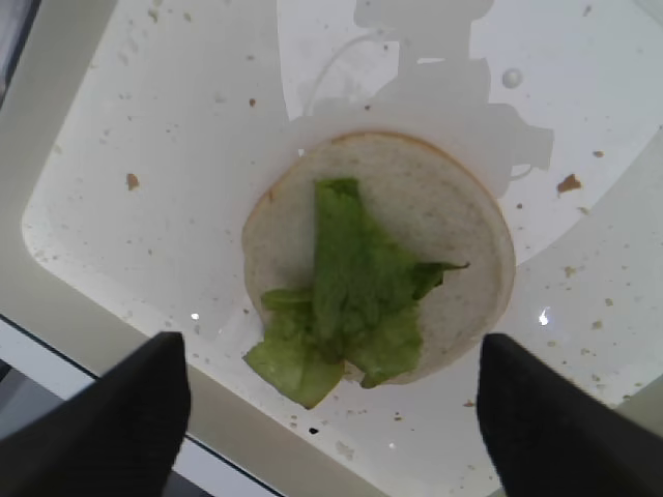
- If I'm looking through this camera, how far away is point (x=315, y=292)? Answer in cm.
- Estimated at 16.8 centimetres.
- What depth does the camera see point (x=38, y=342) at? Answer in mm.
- I'd say 202 millimetres.
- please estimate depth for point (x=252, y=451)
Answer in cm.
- That's 22.0 centimetres.
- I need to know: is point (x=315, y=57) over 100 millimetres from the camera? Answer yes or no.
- Yes.
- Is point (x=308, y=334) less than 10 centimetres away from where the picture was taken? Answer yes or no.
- No.
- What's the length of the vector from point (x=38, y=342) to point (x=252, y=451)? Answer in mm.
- approx 98 millimetres
